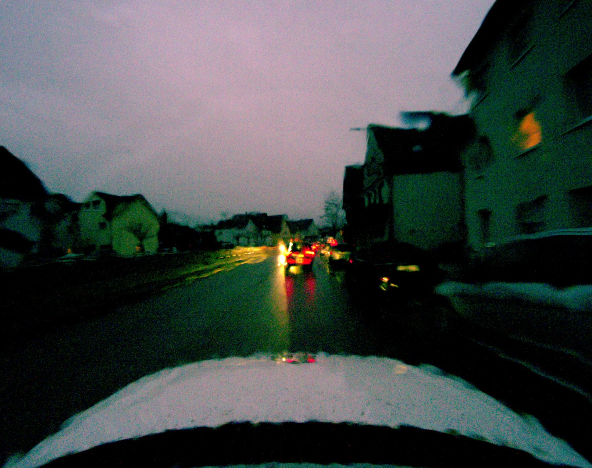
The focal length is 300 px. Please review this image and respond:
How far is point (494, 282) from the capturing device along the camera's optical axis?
11.1 feet

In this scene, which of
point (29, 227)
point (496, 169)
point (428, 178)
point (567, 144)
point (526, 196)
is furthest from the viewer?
point (29, 227)

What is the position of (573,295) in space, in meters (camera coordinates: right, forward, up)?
(2.22, 2.41, -0.49)

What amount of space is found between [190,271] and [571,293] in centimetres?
1442

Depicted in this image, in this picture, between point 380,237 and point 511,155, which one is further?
point 380,237

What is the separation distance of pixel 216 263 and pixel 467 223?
14214 millimetres

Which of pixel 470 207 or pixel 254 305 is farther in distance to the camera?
pixel 470 207

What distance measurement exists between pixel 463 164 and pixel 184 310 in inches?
505

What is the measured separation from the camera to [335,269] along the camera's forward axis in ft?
54.8

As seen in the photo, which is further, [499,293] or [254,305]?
[254,305]

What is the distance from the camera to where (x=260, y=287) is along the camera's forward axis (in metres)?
10.3

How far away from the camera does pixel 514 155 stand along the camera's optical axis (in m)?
9.39

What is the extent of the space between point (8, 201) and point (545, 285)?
3545 cm

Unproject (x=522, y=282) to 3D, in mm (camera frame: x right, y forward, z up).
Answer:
(2236, 2964, -475)

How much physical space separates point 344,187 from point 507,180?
33319mm

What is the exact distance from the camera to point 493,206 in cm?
1079

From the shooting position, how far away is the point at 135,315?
252 inches

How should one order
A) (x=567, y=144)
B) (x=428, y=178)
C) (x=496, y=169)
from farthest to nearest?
(x=428, y=178)
(x=496, y=169)
(x=567, y=144)

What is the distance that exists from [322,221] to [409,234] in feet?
25.3

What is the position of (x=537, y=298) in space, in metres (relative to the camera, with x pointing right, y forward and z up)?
(2.20, 2.74, -0.59)

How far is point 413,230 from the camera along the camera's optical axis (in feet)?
61.5

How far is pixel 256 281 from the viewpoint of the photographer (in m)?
11.8

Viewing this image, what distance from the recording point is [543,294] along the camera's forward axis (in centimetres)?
267
